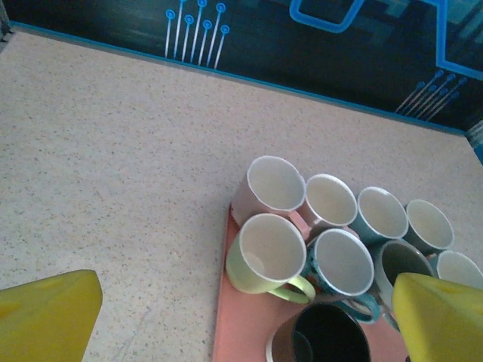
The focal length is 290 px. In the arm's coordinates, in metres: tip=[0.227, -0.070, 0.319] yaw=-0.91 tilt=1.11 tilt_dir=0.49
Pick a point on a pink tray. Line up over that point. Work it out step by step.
Pink tray: pixel (249, 318)
Where the gripper would land: (159, 356)
Error right in the picture ≈ 0.107 m
Error up in the picture ≈ 0.047 m
Picture right, in the arm's axes = (cos(yaw), sin(yaw)) = (cos(-0.91), sin(-0.91)) = (0.614, -0.790)
Picture up, in the arm's axes = (-sin(yaw), cos(yaw)) = (0.790, 0.614)
Move = error right × picture right + error up × picture up = 0.107 × (0.614, -0.790) + 0.047 × (0.790, 0.614) = (0.103, -0.056) m
Goal = tip + move = (0.227, -0.070) + (0.103, -0.056) = (0.330, -0.126) m
Distance to move = √(0.103² + (-0.056)²) = 0.117 m
Lined up to begin with (within 0.02 m)? 0.117 ≥ 0.02, so no
